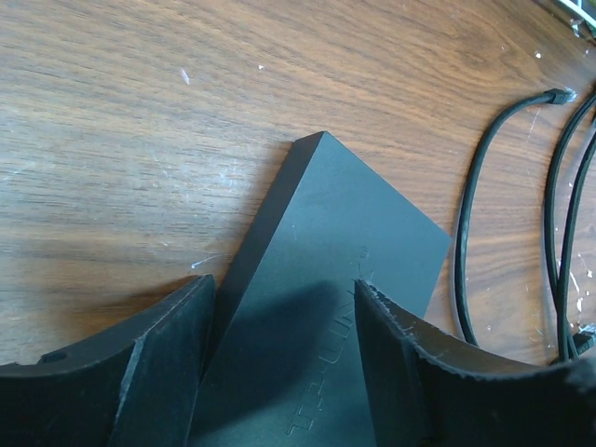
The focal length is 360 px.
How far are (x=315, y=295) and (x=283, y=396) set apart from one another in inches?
1.63

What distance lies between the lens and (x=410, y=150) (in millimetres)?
217

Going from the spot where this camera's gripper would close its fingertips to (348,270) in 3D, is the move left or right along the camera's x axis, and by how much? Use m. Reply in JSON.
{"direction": "right", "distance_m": 0.028}

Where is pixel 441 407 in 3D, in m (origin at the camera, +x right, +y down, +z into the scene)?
(0.023, 0.030, 0.059)

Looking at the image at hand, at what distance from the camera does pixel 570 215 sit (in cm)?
30.1

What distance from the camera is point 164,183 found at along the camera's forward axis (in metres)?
0.14

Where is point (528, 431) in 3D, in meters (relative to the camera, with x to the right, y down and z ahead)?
(0.027, 0.024, 0.042)

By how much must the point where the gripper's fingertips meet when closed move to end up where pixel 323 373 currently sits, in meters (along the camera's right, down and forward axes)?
(0.016, 0.038, 0.004)

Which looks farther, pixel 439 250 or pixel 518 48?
pixel 518 48

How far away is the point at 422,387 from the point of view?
67 millimetres

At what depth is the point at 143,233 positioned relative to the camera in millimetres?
140

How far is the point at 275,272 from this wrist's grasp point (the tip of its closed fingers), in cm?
1.1

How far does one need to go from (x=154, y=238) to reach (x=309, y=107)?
0.10 metres

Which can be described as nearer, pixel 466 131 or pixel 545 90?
pixel 466 131

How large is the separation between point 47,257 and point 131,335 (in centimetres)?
6.3

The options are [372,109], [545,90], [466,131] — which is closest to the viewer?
[372,109]

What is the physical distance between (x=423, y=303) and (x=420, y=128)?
0.353 feet

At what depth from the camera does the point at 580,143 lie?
34.2cm

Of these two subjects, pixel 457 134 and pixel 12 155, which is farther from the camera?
pixel 457 134

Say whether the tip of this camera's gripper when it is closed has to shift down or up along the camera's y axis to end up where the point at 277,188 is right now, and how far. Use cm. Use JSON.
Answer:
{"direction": "up", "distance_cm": 4.1}

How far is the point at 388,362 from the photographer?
0.09m

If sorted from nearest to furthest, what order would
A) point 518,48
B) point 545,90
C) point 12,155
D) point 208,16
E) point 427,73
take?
1. point 12,155
2. point 208,16
3. point 427,73
4. point 518,48
5. point 545,90

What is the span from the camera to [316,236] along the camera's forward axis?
14.9cm

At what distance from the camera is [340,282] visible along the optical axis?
157mm

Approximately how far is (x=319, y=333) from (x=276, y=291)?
0.03 meters

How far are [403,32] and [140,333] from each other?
213 millimetres

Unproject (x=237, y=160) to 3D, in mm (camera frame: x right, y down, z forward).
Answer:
(-29, -29, 159)
